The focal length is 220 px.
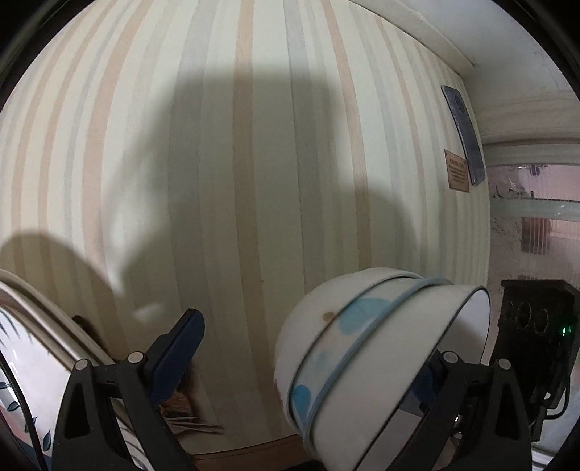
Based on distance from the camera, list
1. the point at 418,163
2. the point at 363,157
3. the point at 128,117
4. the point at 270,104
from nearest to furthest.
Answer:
1. the point at 128,117
2. the point at 270,104
3. the point at 363,157
4. the point at 418,163

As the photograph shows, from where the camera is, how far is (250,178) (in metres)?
0.116

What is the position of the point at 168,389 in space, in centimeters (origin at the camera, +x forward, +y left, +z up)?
(6.2, 4.8, -5.5)

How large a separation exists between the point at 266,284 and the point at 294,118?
0.103 metres

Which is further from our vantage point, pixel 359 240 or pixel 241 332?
pixel 359 240

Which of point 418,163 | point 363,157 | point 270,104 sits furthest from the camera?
point 418,163

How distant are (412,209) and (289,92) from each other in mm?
136

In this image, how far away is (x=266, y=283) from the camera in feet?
0.405

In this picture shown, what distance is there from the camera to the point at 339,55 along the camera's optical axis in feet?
0.440

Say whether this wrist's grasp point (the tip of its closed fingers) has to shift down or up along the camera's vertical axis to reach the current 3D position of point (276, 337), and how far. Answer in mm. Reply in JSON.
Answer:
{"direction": "down", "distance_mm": 22}

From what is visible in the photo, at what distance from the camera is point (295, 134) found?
12.4 centimetres

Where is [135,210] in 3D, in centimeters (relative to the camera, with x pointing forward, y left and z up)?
(9.2, 8.1, 1.7)

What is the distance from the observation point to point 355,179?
14.4cm

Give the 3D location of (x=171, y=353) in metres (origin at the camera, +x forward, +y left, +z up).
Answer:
(0.070, 0.048, -0.042)

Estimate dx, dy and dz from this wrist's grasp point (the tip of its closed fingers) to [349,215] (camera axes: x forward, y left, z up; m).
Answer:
(0.013, -0.037, 0.054)

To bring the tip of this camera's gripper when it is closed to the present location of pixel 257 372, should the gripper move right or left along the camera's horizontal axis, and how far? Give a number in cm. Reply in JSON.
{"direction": "left", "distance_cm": 2.3}

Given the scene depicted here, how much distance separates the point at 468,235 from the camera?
0.232 meters

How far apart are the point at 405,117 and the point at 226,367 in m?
0.248

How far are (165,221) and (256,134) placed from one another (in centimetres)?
6.9

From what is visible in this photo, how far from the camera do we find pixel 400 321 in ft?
0.223

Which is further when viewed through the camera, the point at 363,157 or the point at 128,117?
the point at 363,157

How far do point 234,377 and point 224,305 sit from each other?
1.95 inches

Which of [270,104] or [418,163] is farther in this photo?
[418,163]

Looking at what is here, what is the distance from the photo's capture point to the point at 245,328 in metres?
0.120

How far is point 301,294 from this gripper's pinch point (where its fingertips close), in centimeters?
0.7

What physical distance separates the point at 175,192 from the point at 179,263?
36 mm

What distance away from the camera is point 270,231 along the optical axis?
4.82 inches
